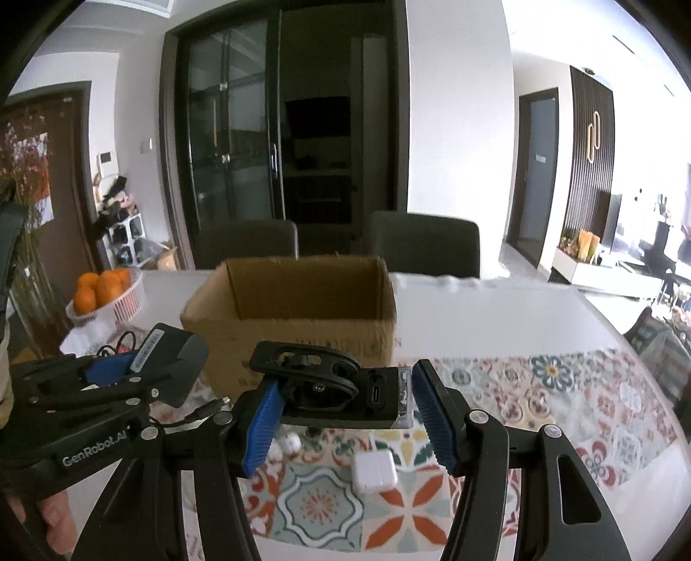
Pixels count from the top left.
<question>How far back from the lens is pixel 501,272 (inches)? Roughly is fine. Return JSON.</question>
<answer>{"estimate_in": 68}</answer>
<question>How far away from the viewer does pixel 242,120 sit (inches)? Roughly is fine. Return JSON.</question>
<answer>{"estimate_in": 49}</answer>
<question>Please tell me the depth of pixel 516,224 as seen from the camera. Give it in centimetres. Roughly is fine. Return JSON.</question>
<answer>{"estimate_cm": 301}</answer>
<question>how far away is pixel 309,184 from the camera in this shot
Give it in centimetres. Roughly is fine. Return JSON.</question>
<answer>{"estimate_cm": 160}</answer>
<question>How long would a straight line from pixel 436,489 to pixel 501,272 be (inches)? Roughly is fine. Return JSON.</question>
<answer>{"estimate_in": 73}</answer>
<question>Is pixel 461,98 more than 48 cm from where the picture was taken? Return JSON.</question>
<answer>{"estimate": true}</answer>
